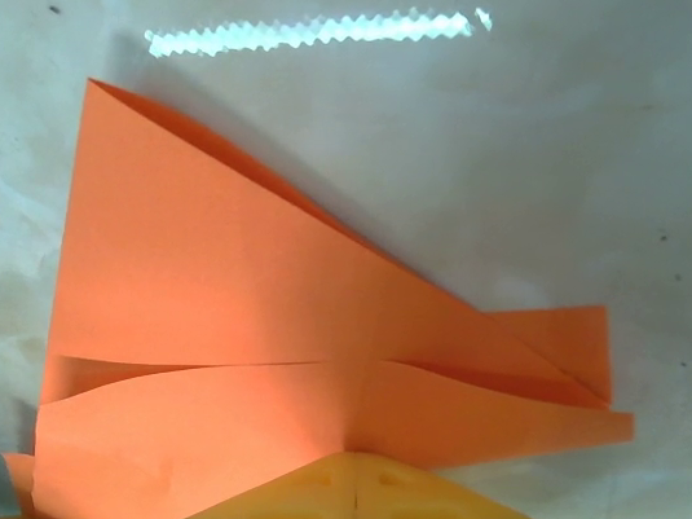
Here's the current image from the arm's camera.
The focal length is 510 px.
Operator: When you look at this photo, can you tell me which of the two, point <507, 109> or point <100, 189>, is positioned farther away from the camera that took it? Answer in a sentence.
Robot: Checking point <507, 109> against point <100, 189>, the farther from the camera turns out to be point <100, 189>.
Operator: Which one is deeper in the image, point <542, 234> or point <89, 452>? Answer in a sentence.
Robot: Of point <89, 452> and point <542, 234>, the one with the larger depth is point <89, 452>.
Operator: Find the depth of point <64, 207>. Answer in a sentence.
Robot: The camera is separated from point <64, 207> by 3.3 inches.
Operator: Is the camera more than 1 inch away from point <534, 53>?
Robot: Yes.
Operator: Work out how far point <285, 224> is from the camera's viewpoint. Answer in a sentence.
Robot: In this image, the depth of point <285, 224> is roughly 2.7 inches.
